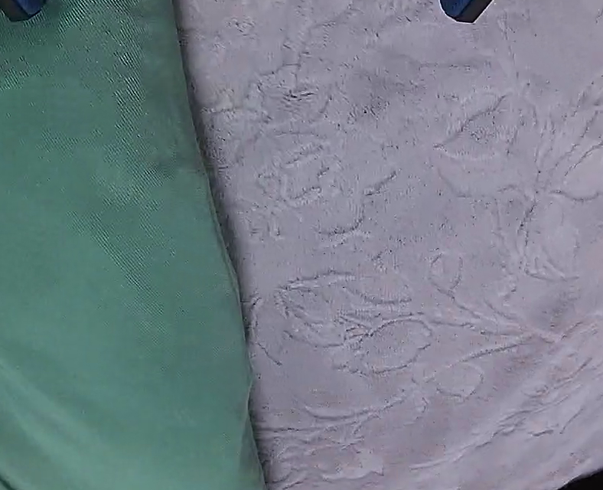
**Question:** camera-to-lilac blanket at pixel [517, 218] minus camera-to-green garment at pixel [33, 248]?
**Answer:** 74 mm.

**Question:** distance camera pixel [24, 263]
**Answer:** 115 mm.

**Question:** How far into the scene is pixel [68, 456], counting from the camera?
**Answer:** 146 mm.

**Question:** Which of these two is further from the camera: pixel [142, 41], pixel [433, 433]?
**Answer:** Pixel [433, 433].

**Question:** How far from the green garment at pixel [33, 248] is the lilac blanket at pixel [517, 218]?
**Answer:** 181 mm.

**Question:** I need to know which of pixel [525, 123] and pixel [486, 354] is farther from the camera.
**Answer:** Pixel [486, 354].

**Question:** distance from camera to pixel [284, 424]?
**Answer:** 223 mm.

